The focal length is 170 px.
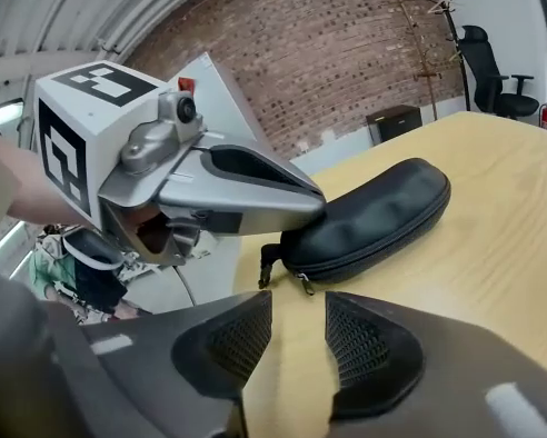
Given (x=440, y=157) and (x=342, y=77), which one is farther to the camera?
(x=342, y=77)

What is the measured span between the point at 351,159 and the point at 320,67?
62.43 inches

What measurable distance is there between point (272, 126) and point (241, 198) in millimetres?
1749

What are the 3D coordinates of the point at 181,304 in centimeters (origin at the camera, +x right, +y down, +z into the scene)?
(-96.3, 88.0, 158.6)

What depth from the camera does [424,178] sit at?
0.095 m

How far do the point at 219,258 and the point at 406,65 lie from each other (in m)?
2.889

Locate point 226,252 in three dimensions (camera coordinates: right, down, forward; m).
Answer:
(-0.514, 0.368, 1.812)

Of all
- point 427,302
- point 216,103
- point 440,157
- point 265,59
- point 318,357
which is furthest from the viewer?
point 265,59

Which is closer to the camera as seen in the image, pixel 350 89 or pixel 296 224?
pixel 296 224

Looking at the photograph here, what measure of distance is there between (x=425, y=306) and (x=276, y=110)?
179.6 cm

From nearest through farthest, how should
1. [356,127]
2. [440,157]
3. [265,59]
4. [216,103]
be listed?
[440,157]
[216,103]
[265,59]
[356,127]

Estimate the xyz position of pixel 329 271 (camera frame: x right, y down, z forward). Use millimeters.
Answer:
(40, 40, 117)

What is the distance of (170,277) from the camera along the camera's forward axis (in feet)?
6.661

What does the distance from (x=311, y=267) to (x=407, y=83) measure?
2212 mm

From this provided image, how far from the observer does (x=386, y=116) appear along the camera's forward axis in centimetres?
106.5

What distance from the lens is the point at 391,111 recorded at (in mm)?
1086

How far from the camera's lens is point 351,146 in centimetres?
159.9

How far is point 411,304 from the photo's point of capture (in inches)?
3.56

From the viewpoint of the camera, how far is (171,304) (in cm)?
165.9

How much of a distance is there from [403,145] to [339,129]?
1.563 metres

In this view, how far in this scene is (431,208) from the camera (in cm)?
9.0

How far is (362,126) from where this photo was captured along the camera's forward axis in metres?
1.460

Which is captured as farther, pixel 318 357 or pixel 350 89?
pixel 350 89
